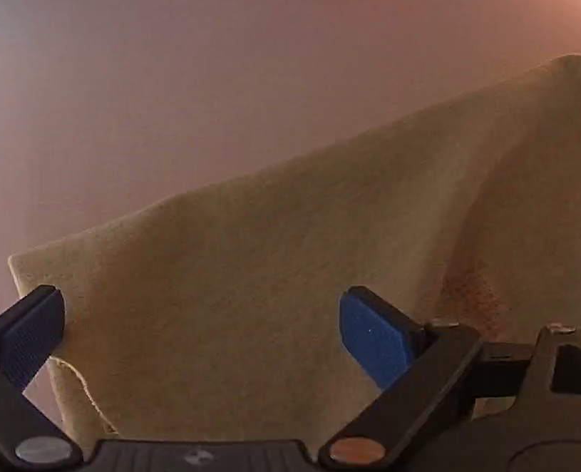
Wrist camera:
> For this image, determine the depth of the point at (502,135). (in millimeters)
That's 212 mm.
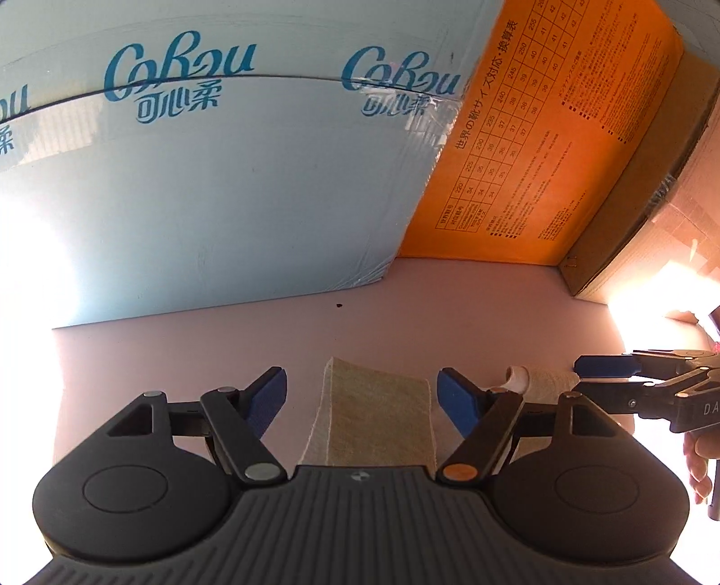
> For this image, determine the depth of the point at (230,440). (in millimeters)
That's 70 mm.
